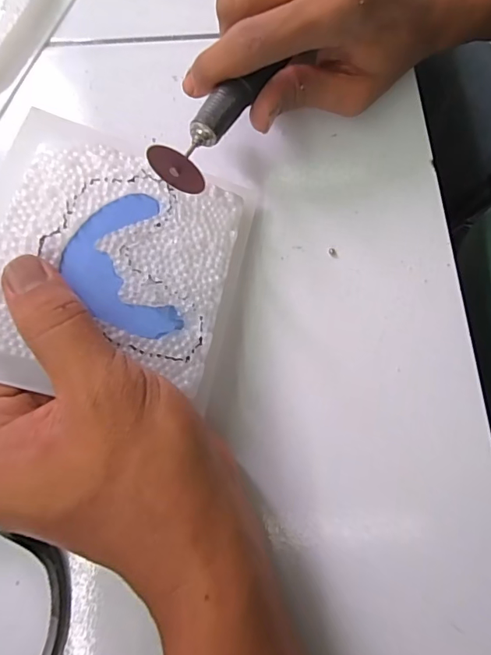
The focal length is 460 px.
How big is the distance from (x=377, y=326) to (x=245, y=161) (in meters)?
0.120

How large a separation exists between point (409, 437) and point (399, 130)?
172mm

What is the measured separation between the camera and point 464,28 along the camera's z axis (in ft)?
0.793

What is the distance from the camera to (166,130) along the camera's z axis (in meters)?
0.263

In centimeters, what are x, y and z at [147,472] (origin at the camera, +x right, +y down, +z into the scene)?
(-3.3, 4.6, 17.2)

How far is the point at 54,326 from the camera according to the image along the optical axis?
17.5cm

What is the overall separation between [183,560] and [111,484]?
3.6cm

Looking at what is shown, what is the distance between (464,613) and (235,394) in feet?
0.461

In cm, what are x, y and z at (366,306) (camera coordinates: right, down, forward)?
(6.6, -1.4, 25.5)

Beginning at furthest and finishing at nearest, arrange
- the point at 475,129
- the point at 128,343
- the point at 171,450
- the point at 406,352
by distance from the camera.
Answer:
the point at 475,129
the point at 406,352
the point at 128,343
the point at 171,450

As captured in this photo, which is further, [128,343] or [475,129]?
[475,129]

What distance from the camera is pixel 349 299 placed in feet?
0.836

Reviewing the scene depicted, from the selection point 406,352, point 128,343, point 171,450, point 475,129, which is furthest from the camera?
point 475,129

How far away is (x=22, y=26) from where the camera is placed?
10.02 inches

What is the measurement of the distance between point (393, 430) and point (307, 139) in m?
0.168

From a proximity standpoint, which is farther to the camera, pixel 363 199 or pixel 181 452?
pixel 363 199

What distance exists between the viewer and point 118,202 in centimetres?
20.9

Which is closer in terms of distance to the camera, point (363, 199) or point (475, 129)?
point (363, 199)

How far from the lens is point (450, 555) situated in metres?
0.246

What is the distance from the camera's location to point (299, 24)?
18.5 cm

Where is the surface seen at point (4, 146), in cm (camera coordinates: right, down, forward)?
(-14.5, -10.9, 26.0)

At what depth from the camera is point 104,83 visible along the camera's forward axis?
265 mm

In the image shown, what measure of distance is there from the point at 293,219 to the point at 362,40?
101 millimetres
